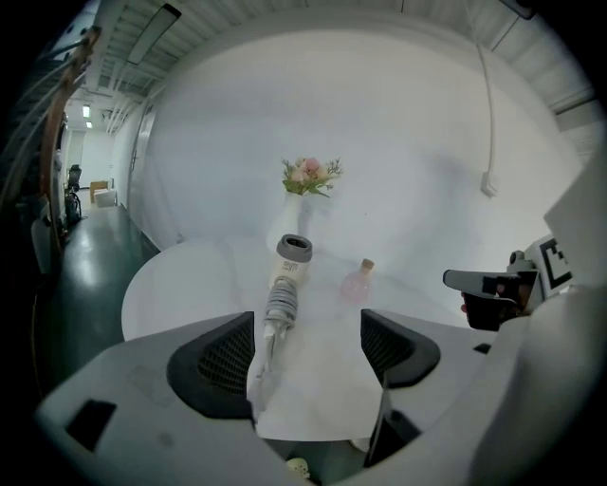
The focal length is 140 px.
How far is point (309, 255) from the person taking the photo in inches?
9.86

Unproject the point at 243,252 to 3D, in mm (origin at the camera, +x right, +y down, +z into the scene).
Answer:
(-185, 29, 407)

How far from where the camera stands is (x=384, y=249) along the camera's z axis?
1.791ft

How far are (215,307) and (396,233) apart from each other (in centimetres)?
62.4

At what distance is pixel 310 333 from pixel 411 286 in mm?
556

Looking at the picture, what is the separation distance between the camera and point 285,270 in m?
0.24

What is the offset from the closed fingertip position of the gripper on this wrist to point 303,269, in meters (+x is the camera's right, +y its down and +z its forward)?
(-0.012, -0.006, 0.140)

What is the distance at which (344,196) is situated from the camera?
553mm

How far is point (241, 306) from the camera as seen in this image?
0.23 m

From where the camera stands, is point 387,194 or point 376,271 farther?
point 376,271

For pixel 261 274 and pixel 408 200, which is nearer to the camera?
pixel 261 274

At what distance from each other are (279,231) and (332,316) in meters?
0.28

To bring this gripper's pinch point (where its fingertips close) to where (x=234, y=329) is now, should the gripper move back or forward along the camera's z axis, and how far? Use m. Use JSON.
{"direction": "back", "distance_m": 0.051}

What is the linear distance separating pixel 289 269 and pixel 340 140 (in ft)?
1.84

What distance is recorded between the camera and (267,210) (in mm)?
663

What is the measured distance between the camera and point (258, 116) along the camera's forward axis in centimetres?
57.3

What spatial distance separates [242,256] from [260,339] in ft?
0.81

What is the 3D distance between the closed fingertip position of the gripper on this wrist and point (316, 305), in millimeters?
205

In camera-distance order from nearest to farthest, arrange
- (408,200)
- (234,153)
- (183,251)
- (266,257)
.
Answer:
(183,251) < (266,257) < (408,200) < (234,153)

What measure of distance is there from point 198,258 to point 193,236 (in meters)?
0.81

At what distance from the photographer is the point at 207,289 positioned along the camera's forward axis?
9.14 inches

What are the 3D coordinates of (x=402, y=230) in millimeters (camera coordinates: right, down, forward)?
(391, -48, 509)

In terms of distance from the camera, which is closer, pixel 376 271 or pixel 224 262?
pixel 224 262

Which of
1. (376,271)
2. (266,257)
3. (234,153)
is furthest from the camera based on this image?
(234,153)

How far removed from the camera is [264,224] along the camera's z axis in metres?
0.69

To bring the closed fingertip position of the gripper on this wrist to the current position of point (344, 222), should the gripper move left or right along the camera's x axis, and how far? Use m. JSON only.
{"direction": "right", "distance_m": 0.155}

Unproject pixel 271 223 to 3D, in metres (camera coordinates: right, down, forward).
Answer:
(-0.159, -0.089, 0.668)
